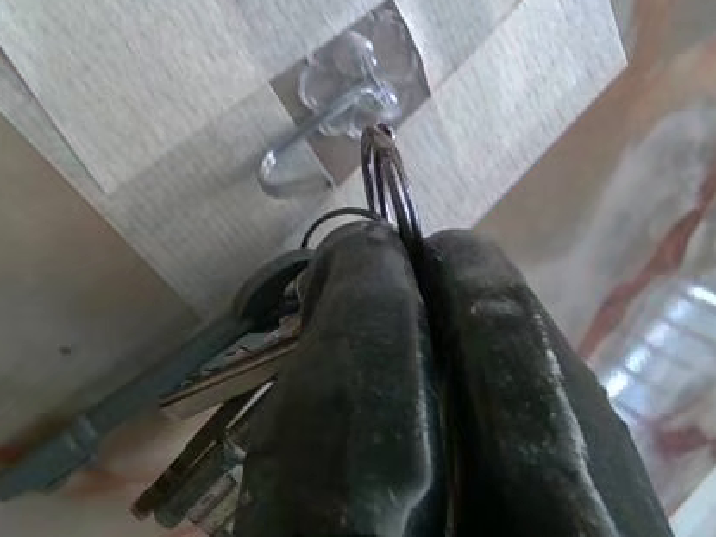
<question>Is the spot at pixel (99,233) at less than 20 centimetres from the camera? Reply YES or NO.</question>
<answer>YES</answer>
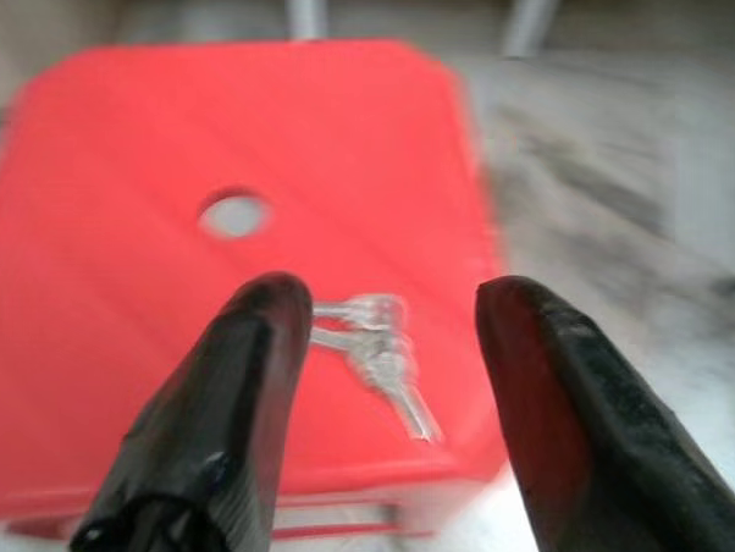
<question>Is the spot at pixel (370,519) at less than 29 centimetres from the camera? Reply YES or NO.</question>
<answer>NO</answer>
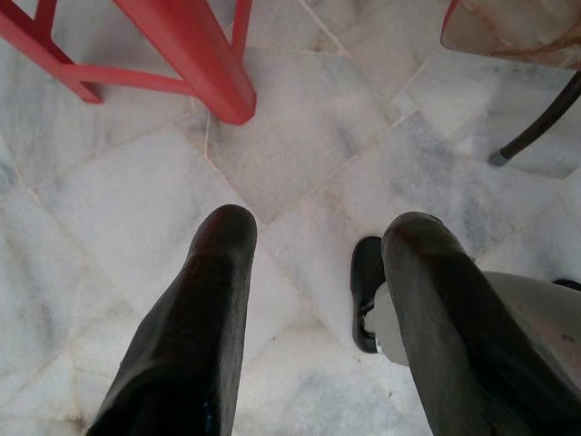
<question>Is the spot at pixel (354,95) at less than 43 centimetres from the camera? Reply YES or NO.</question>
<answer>NO</answer>
